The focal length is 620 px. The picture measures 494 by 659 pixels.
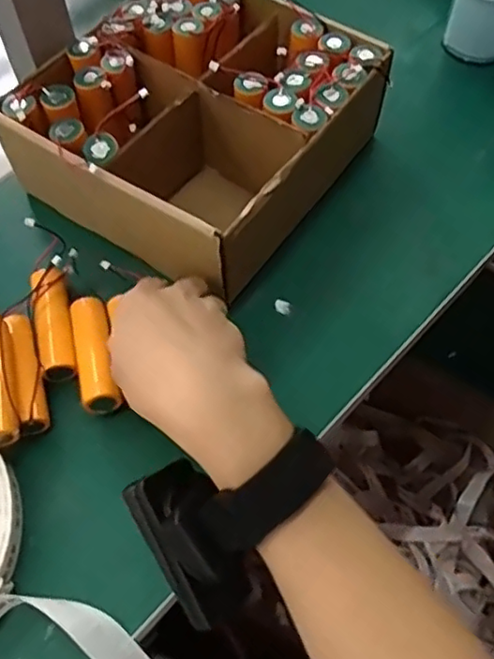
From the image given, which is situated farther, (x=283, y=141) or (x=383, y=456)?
(x=383, y=456)

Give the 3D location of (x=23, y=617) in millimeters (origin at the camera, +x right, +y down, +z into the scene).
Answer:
(-114, 147, 309)

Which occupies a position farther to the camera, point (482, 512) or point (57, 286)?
point (482, 512)

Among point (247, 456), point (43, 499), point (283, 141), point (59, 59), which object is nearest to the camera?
point (247, 456)

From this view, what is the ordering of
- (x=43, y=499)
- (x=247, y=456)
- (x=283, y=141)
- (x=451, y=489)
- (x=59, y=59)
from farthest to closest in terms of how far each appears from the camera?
(x=451, y=489) > (x=59, y=59) > (x=283, y=141) > (x=43, y=499) > (x=247, y=456)

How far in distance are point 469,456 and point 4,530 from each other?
0.701 meters

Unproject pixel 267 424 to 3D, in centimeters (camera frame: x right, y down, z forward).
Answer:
(0.9, 4.0, 26.3)

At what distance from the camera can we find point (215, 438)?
25.4 centimetres

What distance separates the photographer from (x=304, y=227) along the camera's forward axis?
426 millimetres

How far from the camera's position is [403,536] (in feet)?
2.420

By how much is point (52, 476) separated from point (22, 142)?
20.9cm

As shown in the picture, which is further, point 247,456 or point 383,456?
point 383,456

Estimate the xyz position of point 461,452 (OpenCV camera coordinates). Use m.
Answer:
(0.290, 0.167, 0.847)

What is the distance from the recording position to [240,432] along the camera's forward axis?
25.7 cm

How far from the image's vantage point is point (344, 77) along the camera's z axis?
39.3 centimetres

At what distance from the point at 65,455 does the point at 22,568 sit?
63 mm

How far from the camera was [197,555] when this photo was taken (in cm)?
25.6

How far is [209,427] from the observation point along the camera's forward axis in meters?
0.254

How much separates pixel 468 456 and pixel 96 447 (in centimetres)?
64.5

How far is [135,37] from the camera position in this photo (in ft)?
1.391

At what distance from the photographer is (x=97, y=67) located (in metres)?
0.403

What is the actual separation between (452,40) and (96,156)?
31.9 cm

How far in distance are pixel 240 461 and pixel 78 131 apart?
0.772ft
